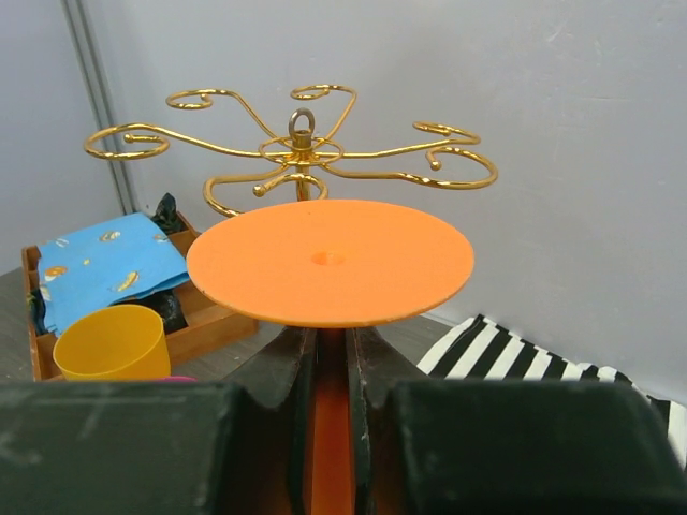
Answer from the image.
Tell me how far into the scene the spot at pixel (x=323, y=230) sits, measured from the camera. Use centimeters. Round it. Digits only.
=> 13
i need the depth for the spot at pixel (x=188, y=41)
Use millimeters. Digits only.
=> 654
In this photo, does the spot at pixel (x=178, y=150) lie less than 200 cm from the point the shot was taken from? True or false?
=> True.
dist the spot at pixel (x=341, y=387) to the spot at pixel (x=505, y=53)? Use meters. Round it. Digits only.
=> 0.46
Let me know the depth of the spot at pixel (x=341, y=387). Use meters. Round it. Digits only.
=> 0.11
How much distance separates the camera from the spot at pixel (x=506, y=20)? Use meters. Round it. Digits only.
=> 0.43
